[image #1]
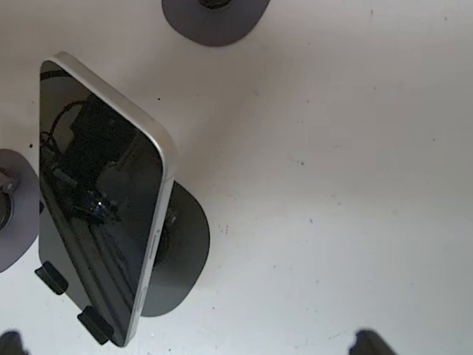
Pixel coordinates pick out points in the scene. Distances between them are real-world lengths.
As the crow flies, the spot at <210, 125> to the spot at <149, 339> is 0.135 metres.
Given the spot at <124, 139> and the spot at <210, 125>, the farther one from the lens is the spot at <210, 125>.
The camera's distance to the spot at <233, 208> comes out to 0.320 metres.
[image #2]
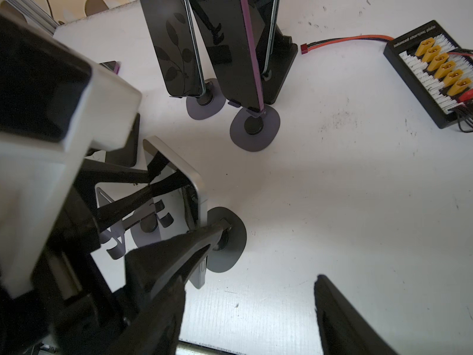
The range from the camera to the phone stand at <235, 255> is 0.287 metres.
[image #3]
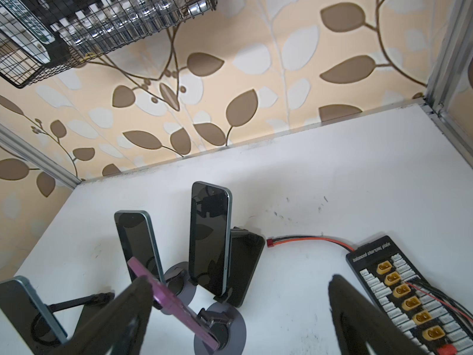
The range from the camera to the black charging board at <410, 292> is 0.246 metres.
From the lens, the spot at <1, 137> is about 0.629 metres away.
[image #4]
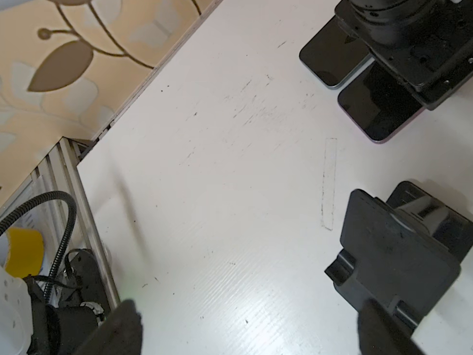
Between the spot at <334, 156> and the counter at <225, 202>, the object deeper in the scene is the counter at <225, 202>.
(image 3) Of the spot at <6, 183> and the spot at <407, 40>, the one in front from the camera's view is the spot at <407, 40>.
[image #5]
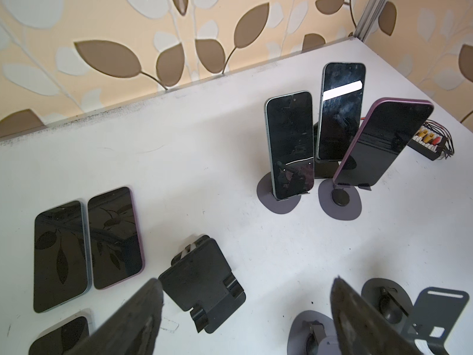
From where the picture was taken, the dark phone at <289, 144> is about 0.287 metres away.
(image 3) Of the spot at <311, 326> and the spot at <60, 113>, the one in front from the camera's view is the spot at <311, 326>.
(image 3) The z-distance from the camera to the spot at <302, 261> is 0.327 metres.
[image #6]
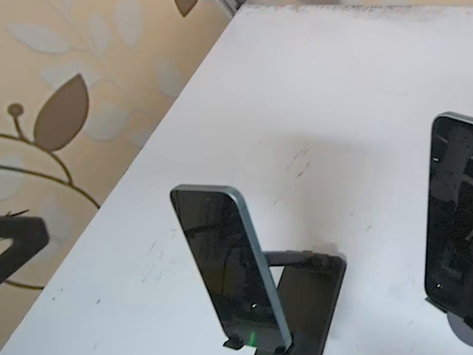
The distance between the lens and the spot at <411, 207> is 0.445 metres.
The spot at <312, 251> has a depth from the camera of 0.484 metres.
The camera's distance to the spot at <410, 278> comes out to 0.409 metres.
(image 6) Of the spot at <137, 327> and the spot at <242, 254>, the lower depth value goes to the spot at <242, 254>.
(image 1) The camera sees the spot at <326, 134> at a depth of 0.312 metres.
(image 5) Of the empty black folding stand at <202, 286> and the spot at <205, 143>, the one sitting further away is the spot at <205, 143>.
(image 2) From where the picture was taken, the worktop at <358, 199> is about 0.253 metres away.
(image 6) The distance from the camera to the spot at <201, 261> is 0.421 metres.
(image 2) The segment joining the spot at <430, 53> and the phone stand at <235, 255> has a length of 0.369 metres.
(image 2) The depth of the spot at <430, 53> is 0.248 metres.
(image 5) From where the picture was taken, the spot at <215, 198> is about 0.374 metres away.
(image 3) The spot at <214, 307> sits 0.337 metres from the camera.
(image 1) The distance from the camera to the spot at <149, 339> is 0.322 metres.
